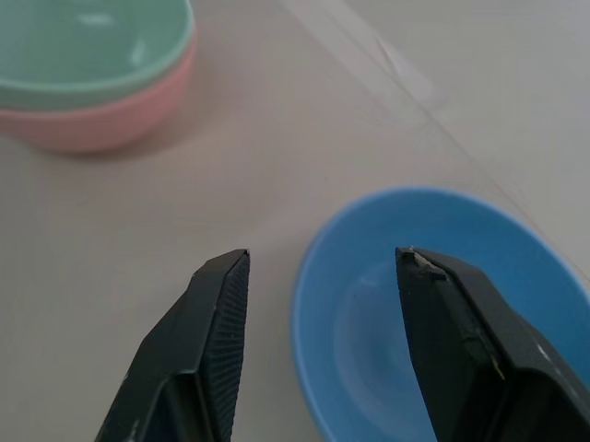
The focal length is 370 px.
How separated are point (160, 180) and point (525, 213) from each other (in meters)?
0.250

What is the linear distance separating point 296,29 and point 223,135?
142 millimetres

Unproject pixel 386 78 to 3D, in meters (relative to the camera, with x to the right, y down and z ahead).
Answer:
(0.080, -0.119, 0.302)

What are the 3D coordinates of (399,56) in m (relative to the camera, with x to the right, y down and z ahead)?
(0.097, -0.146, 0.320)

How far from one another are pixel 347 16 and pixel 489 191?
207 millimetres

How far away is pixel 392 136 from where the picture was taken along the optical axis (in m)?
0.269

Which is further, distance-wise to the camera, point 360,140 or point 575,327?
point 360,140

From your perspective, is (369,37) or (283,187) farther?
(369,37)

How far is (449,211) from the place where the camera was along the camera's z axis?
0.555 feet

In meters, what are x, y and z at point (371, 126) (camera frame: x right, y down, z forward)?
(0.060, -0.070, 0.270)

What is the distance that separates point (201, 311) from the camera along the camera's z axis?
0.221ft

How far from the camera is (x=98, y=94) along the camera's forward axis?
166 millimetres

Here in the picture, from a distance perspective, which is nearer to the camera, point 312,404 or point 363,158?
point 312,404

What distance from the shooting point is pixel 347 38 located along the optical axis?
1.049ft

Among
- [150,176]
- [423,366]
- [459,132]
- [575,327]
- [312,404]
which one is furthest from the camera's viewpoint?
[459,132]

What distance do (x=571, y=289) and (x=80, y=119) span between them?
23.9 centimetres

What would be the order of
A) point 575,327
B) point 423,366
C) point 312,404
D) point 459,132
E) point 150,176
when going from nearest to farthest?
point 423,366 < point 312,404 < point 575,327 < point 150,176 < point 459,132

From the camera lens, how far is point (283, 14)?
1.049 ft

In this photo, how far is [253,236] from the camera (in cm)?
20.6

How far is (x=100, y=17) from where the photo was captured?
0.255 m

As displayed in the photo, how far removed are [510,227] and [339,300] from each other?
8.6 centimetres

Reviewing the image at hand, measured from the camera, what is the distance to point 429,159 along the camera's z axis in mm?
265
